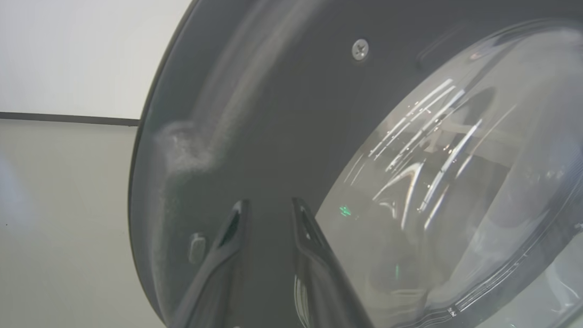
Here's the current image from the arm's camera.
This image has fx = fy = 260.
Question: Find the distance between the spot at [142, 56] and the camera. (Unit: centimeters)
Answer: 98.2

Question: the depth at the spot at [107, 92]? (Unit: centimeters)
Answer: 103.7

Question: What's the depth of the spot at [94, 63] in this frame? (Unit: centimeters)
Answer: 96.6

